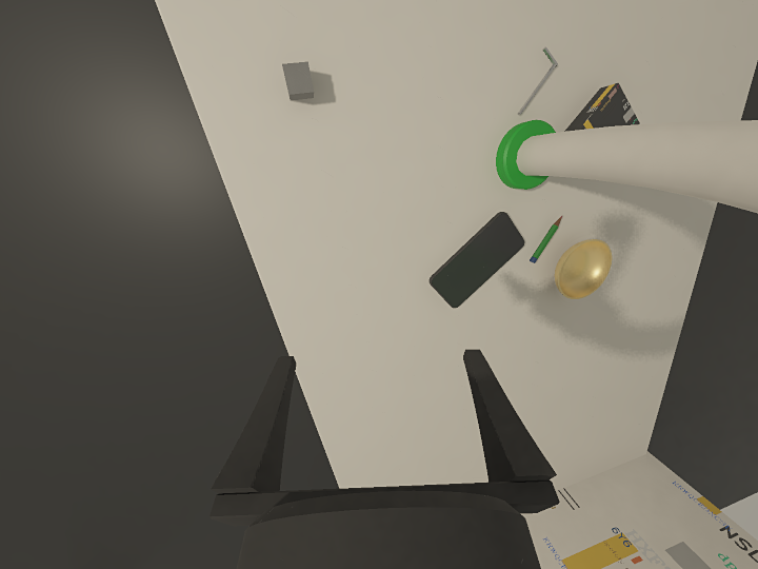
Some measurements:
Should you shift left or right to be lined up with the phone? Answer in JSON.
=> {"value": "right"}
What is the forward (approach-axis) distance from the jaw tips to the pencil, in centimeters? Answer in JSON.
=> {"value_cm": 31}
Should the TCP slide left or right to align with the cube located at (298, 80)? Answer in JSON.
=> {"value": "left"}
If I wanted my jaws lined up with point (593, 135), how far would I slide sideways, in centimeters? Answer in JSON. Use signs: + is right.
=> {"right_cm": 22}
Which way, and how far, should the hand shift sideways to be centered on the pencil, in centimeters? Answer in JSON. Use signs: + is right.
=> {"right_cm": 28}
lateral delta fingertips to point (387, 240)
Use centimeters. Answer in JSON. Count right as positive.
=> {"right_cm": 2}
How far past the fingertips, in the pointing direction, is the phone, in centimeters? Answer in JSON.
=> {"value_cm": 28}
